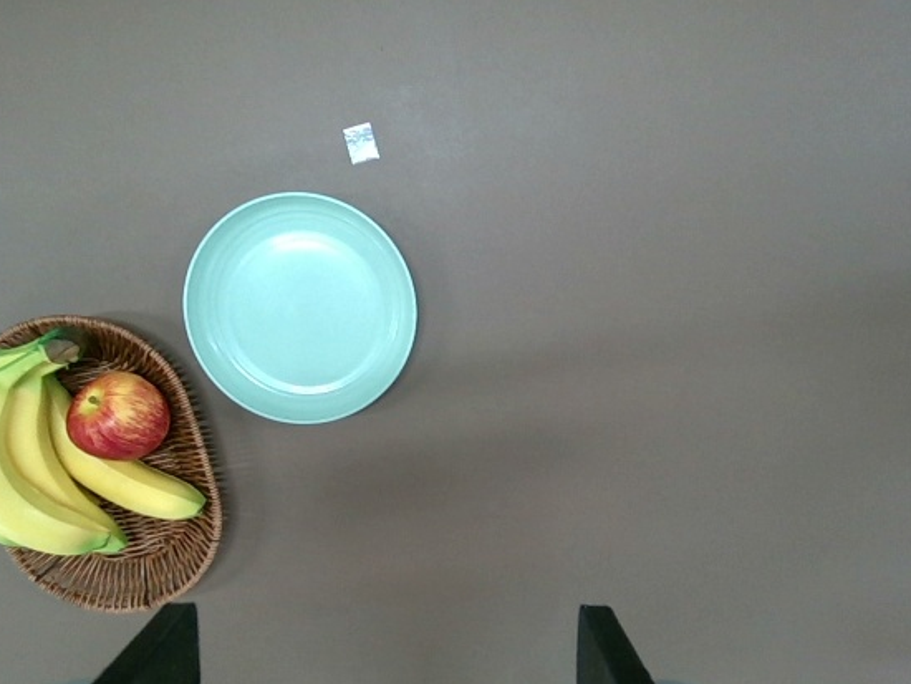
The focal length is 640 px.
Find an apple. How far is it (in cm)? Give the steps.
Location: (118, 419)
Endpoints: (118, 371), (118, 459)
Apparent size = 459 - 371 = 88 px
True size: about 7.2 cm
Depth = focal length * true size / apparent size = 640 * 7.2 / 88 = 52.4 cm
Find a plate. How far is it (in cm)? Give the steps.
Location: (298, 293)
Endpoints: (184, 308), (416, 308)
Apparent size = 416 - 184 = 232 px
True size: about 19.8 cm
Depth = focal length * true size / apparent size = 640 * 19.8 / 232 = 54.6 cm
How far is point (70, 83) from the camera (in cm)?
52.8
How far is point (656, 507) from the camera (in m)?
0.618
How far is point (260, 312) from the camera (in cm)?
56.7
